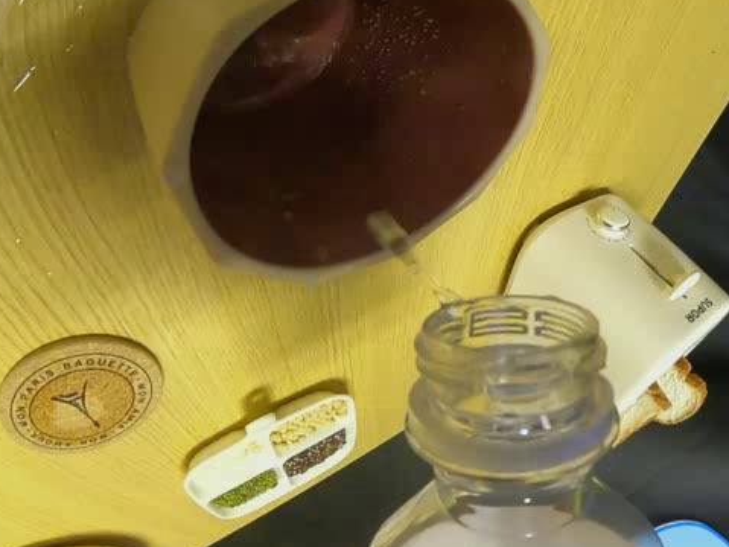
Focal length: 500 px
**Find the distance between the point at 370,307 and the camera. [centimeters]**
Estimated at 35.3cm.

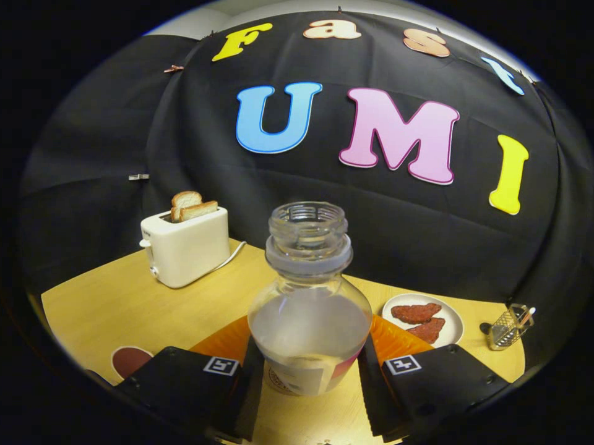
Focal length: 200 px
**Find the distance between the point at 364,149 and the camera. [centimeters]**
Estimated at 51.9cm.

